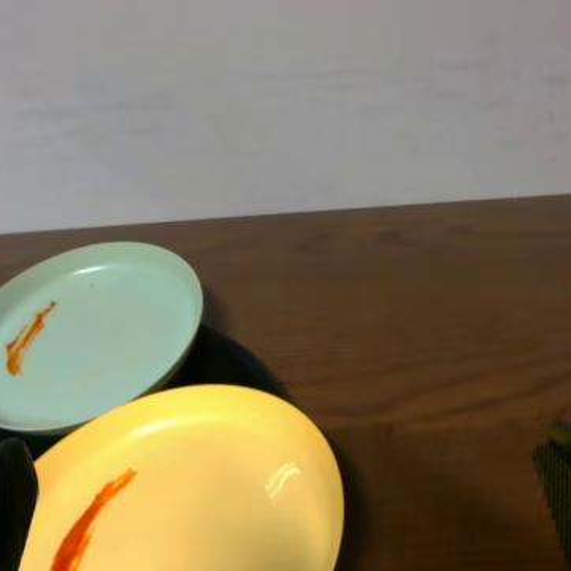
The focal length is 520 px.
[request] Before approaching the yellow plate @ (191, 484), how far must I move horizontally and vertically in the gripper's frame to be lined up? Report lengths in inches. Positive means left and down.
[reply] (1.7, 5.5)
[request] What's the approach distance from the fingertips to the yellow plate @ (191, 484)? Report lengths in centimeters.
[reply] 13.2
